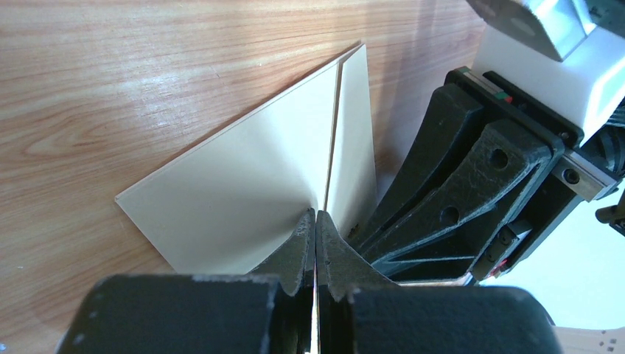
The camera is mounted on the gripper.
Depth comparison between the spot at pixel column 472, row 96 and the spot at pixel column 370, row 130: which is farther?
spot at pixel column 370, row 130

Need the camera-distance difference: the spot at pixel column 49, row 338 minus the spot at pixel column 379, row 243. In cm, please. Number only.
-7.1

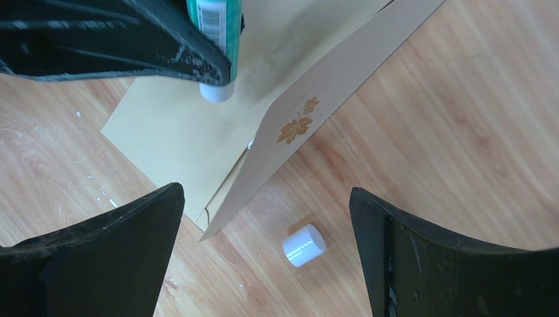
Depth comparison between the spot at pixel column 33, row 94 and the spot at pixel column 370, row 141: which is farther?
spot at pixel column 33, row 94

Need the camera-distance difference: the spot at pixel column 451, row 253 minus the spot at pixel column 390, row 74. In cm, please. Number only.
-9.9

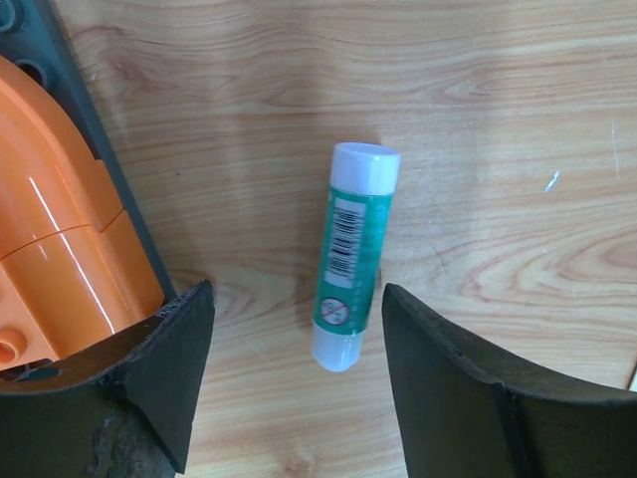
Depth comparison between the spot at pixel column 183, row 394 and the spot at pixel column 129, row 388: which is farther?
spot at pixel column 183, row 394

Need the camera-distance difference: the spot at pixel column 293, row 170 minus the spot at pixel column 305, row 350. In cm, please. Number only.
-2.7

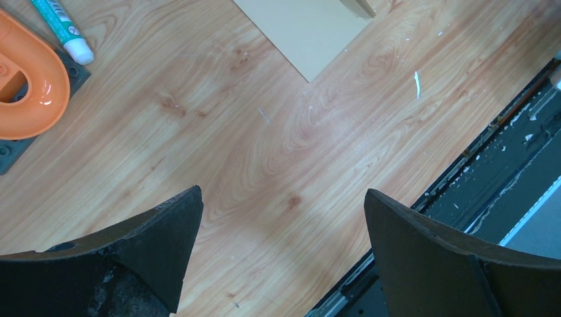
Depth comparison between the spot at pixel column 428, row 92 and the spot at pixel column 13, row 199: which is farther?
spot at pixel column 428, row 92

